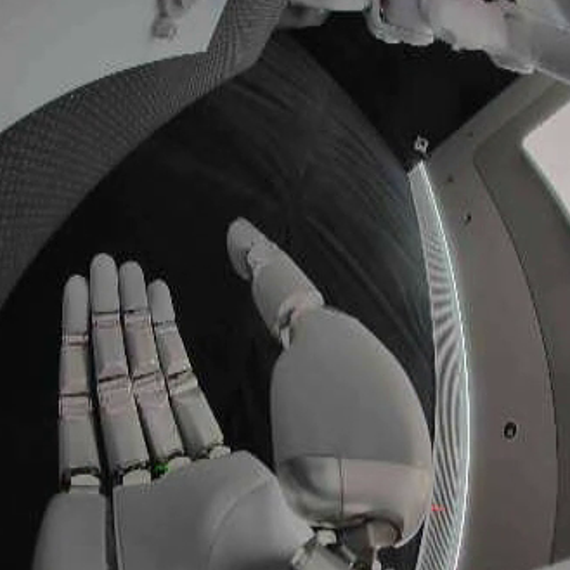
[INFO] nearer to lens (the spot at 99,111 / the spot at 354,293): the spot at 99,111
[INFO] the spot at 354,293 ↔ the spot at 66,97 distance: 1.066 m
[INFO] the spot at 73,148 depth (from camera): 0.153 m
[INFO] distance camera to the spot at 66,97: 0.114 m
